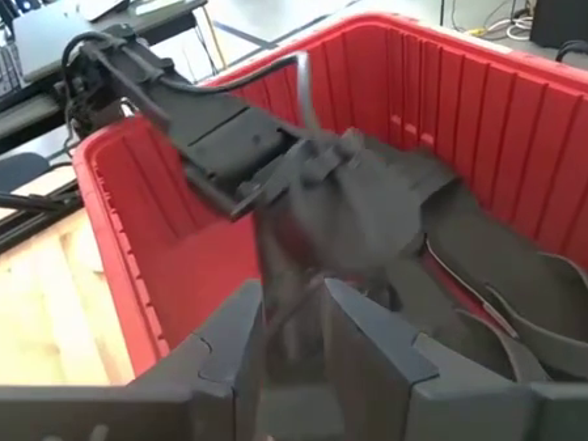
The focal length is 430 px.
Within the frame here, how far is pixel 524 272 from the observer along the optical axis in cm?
43.4

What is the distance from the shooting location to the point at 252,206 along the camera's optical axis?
25.2cm

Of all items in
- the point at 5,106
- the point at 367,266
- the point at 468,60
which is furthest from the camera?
the point at 5,106

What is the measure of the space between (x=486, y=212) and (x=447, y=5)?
111.73 inches

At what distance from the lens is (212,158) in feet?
0.88

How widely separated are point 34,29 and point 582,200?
1296mm

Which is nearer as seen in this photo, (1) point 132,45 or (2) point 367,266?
(2) point 367,266

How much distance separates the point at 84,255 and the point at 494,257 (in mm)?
552

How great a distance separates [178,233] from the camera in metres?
0.58

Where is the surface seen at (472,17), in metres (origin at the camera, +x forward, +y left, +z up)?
(2.653, -1.077, 1.235)

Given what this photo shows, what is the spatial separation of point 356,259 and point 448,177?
0.34 metres

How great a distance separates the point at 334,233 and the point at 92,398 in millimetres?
191

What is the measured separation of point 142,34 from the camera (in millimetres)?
936

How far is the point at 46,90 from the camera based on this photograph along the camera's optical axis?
93.9cm

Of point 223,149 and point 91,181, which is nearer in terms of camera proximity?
point 223,149

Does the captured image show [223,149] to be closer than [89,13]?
Yes

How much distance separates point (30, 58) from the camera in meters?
0.94

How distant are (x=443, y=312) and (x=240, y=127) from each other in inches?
10.99

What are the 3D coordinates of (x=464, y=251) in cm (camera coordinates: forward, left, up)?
(46.7, -18.0, -3.4)

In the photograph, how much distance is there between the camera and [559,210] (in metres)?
0.43

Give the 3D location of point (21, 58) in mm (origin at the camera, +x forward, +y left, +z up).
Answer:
(955, 655, 391)

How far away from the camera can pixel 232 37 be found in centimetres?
329.3

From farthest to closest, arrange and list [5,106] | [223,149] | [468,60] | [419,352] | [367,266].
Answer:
1. [5,106]
2. [468,60]
3. [223,149]
4. [367,266]
5. [419,352]
